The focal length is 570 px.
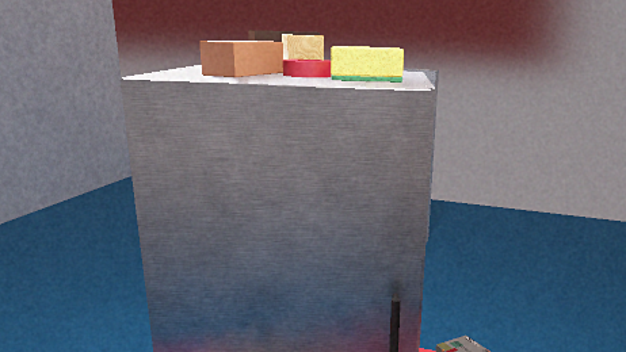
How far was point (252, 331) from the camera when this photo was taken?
0.701 meters

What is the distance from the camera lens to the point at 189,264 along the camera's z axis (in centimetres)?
69.1

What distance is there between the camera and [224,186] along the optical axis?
66.1cm

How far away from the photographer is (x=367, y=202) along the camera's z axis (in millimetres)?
642

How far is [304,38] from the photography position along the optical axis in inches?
30.97

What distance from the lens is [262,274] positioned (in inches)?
26.82

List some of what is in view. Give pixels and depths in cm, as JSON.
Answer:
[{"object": "block", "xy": [240, 58], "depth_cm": 70.9}, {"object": "sponge", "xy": [366, 64], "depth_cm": 68.6}]

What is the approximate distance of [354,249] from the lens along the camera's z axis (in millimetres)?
658
